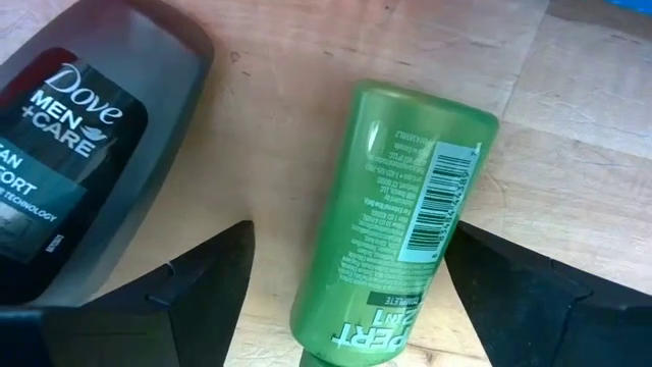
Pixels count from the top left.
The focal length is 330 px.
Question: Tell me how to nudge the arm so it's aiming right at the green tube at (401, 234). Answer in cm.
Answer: Right 0.8 cm / up 1.6 cm.

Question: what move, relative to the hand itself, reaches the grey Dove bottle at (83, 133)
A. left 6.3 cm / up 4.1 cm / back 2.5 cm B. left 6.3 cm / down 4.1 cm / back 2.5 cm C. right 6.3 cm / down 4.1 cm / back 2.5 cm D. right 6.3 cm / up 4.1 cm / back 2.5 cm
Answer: A.

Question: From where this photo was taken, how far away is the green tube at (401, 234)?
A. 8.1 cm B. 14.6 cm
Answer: A.

